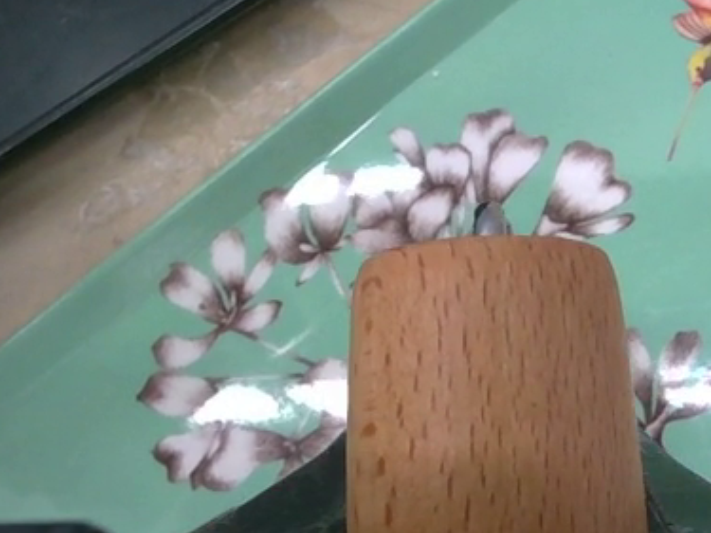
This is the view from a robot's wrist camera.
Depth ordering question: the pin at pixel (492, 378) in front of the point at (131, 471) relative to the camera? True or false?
True

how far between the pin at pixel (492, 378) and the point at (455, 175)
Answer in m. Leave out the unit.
0.206

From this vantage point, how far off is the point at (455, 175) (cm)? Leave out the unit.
27.5

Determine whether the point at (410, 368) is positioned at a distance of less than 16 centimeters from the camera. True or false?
True

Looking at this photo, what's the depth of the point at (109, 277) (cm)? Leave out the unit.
29.9

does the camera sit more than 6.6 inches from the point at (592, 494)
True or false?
False

